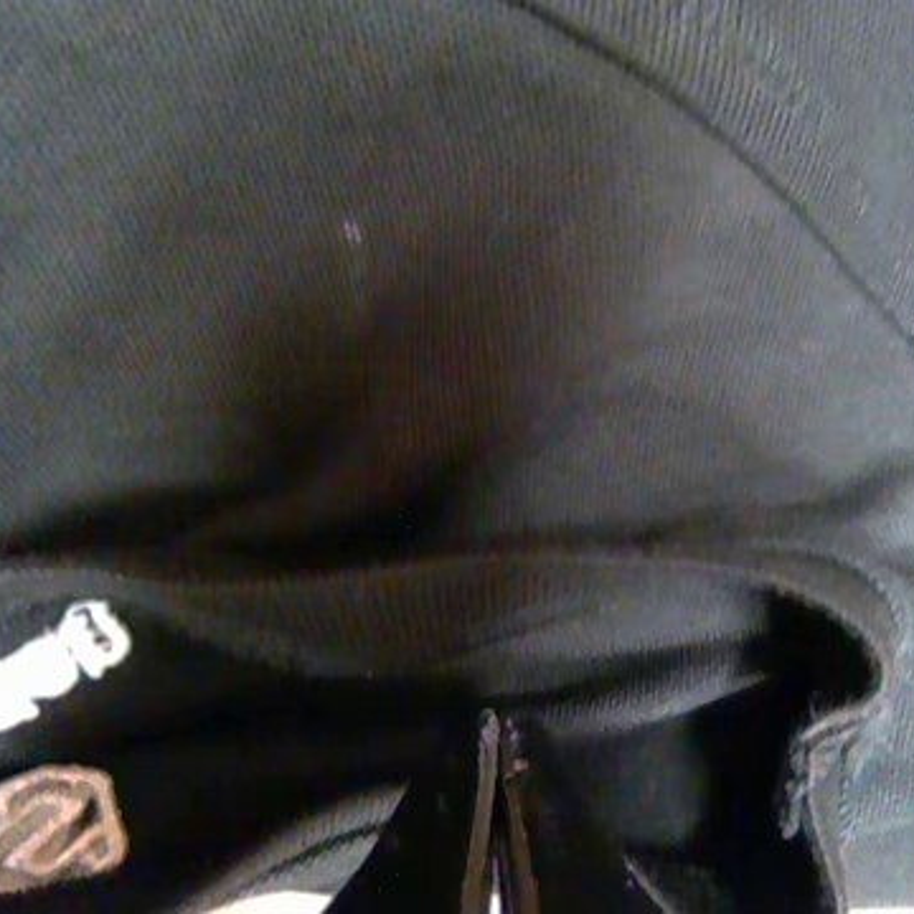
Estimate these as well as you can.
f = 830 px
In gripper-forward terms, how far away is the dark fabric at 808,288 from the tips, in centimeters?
3.1 centimeters
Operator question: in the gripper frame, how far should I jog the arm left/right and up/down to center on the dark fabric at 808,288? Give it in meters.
Right 0.039 meters; up 0.046 meters
